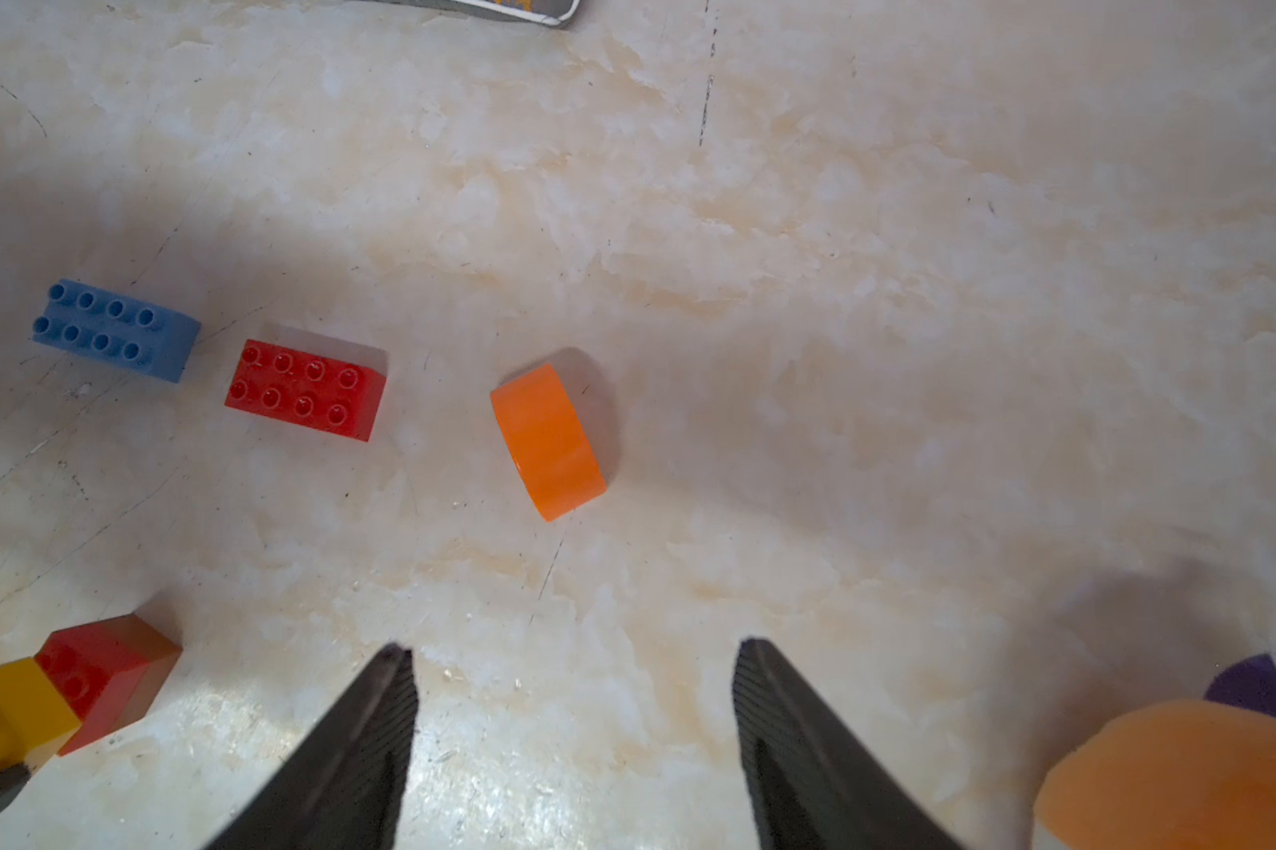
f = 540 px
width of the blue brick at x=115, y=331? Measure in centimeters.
Approximately 3 centimeters.

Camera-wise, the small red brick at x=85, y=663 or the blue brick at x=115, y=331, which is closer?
Pretty sure it's the small red brick.

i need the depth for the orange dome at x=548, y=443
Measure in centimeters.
It's about 23 centimeters away.

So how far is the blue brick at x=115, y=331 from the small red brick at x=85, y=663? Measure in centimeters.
Estimated: 14 centimeters.

